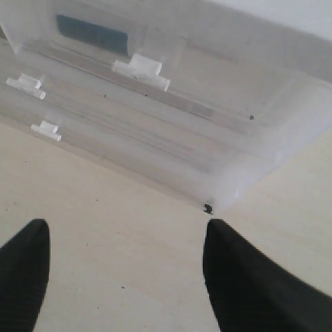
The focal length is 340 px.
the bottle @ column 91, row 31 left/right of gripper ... Left.
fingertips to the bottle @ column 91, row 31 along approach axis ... 7.8 centimeters.
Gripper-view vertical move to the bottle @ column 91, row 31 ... Up.
